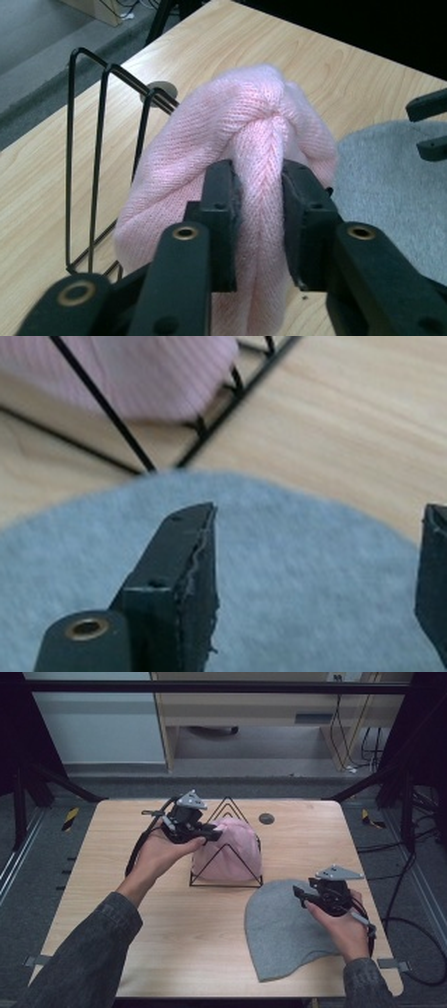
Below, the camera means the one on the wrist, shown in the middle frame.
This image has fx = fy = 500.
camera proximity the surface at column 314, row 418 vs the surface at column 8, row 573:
The surface at column 8, row 573
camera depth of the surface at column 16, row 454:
9 inches
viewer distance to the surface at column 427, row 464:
8 inches
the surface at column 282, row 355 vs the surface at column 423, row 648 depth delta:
4 inches
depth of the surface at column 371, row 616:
6 inches
